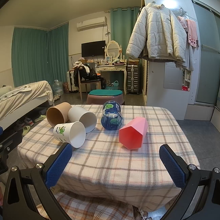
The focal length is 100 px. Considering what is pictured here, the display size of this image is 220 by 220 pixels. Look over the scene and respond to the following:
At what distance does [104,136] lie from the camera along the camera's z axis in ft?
1.023

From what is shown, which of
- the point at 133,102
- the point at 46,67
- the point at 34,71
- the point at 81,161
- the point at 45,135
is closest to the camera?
the point at 81,161

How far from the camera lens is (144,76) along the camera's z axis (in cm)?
203.1

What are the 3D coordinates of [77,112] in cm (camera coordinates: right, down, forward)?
(-10.4, 0.6, 33.1)

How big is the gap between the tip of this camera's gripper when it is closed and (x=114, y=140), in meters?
0.172

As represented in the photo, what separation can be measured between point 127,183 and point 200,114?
168.7cm

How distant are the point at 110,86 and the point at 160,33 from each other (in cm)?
144.9

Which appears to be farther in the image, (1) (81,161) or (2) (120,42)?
(2) (120,42)

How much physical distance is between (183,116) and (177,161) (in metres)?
1.550

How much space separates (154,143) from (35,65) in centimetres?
372.8

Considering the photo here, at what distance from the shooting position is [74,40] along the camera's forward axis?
259.4 centimetres

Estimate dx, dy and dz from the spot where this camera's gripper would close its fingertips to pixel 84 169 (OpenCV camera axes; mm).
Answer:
(-68, 93, 75)

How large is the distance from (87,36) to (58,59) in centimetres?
130.1

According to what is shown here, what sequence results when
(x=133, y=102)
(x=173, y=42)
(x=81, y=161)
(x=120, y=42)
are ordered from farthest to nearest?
1. (x=120, y=42)
2. (x=133, y=102)
3. (x=173, y=42)
4. (x=81, y=161)

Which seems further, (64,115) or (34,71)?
(34,71)

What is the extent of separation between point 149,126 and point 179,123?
1190mm

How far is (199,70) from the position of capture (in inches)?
37.51

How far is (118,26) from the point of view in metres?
2.140

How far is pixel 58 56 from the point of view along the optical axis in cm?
295.8

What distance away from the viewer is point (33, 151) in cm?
24.0

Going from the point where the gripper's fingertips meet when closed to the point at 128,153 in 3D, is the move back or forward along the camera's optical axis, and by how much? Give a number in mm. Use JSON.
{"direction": "forward", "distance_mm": 114}

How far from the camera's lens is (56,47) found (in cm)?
284.1

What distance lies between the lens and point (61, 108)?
351mm

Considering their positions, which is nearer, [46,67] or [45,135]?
[45,135]

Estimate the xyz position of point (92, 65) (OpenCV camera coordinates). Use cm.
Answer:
(-47.6, -119.0, 260.2)

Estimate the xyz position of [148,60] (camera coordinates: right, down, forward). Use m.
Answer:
(0.408, -0.551, 0.997)

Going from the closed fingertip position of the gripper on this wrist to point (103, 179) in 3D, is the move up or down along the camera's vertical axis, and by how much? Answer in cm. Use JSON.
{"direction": "down", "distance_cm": 10.0}
